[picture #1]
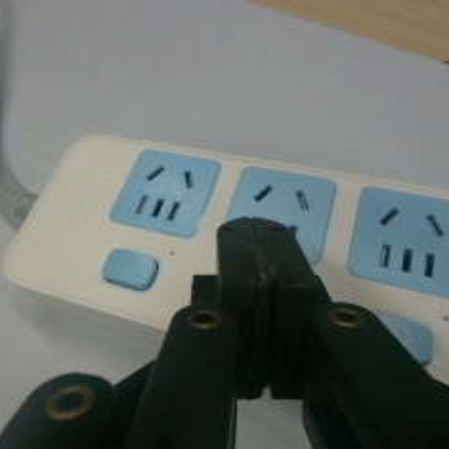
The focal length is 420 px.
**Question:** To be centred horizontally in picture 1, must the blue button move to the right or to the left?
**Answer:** Right

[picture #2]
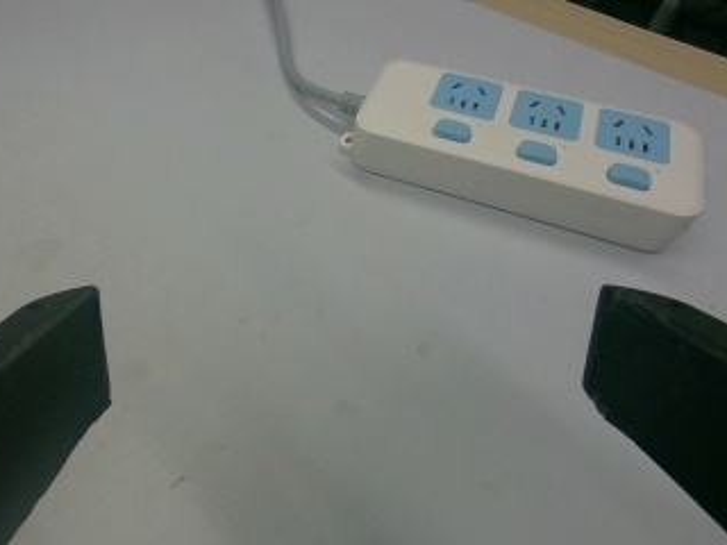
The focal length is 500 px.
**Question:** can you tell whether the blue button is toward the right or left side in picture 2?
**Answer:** Right

